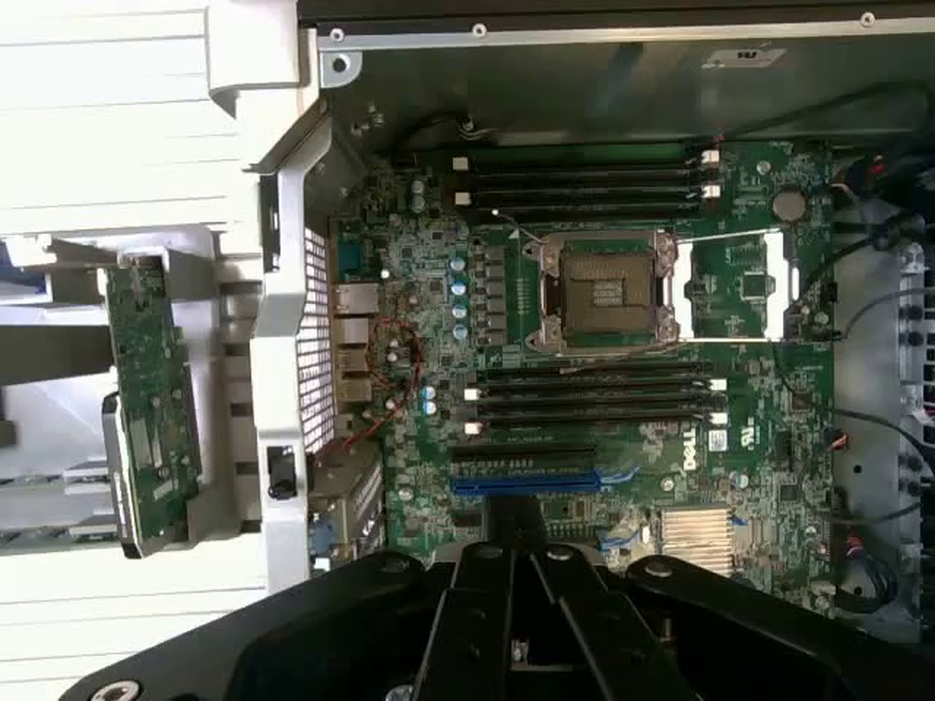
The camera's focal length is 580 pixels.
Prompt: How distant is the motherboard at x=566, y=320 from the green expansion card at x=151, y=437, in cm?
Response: 24.9 cm

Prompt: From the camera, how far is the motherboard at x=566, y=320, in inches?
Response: Depth: 14.0 in.

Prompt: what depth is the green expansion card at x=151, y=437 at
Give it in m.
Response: 0.318 m from the camera.

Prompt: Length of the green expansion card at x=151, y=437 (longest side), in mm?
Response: around 157 mm

